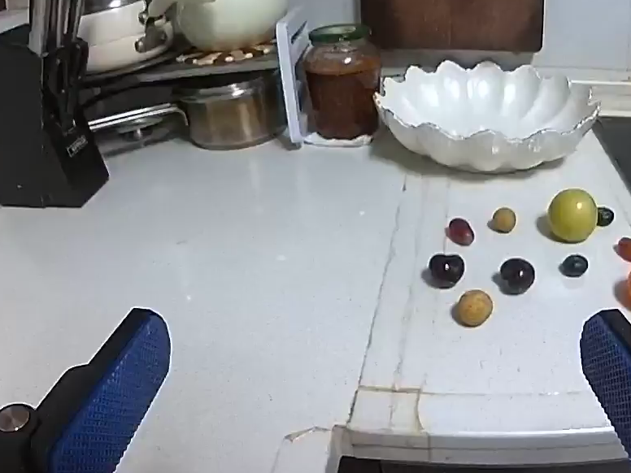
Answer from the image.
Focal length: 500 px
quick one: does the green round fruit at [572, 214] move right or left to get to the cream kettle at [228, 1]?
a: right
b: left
b: left
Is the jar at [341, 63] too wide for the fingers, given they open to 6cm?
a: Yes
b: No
a: Yes
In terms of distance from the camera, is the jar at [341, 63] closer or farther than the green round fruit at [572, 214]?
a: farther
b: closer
a: farther
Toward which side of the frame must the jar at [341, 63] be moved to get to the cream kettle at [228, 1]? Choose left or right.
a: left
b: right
a: left
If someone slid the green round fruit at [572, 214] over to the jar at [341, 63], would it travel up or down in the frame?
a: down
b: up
b: up
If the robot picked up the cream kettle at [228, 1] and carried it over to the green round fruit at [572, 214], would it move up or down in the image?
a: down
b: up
a: down
